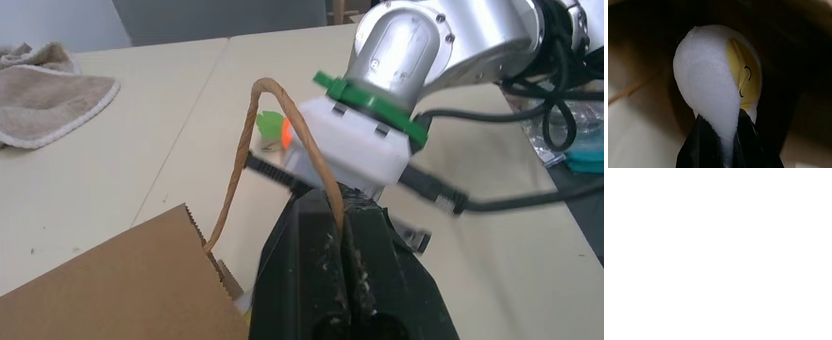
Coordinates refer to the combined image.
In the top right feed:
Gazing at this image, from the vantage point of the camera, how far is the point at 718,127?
0.219 feet

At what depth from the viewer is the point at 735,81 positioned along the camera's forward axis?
0.07 m

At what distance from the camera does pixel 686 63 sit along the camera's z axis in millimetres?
74

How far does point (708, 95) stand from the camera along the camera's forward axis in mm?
68

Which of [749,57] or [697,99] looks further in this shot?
[749,57]

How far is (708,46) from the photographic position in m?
0.07

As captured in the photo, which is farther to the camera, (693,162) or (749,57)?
(749,57)

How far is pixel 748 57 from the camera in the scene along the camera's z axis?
9.7 cm

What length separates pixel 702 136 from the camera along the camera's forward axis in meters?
0.06

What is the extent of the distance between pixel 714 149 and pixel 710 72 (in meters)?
0.03

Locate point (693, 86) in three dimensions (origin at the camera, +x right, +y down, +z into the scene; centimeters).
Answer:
(-1.0, 0.1, 7.1)

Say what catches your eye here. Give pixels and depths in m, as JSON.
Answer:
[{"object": "egg toy", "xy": [716, 79], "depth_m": 0.069}]

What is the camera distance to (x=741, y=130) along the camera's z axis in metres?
0.07

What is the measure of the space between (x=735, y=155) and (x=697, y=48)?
0.137ft

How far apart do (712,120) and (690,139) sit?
1.0 cm

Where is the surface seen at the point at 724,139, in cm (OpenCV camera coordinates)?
(0.1, 1.9, 6.7)
